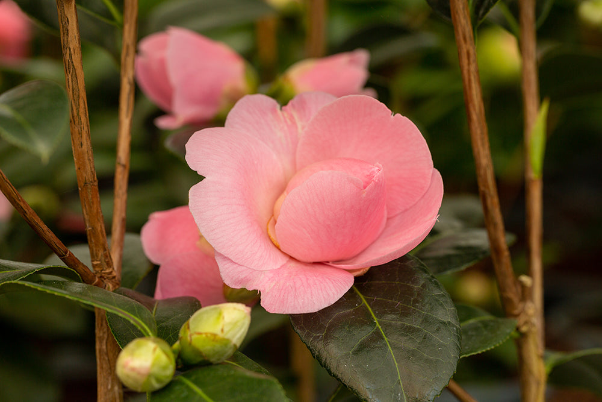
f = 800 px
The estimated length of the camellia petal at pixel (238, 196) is 0.043 meters.
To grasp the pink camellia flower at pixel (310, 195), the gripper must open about 0.075 meters.
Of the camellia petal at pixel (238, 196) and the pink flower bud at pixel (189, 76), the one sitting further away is the pink flower bud.
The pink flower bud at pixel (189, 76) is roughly 0.043 meters across.
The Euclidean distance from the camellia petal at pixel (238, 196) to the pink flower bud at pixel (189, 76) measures 0.125 meters.
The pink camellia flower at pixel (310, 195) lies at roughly 0.232 meters from the camera.
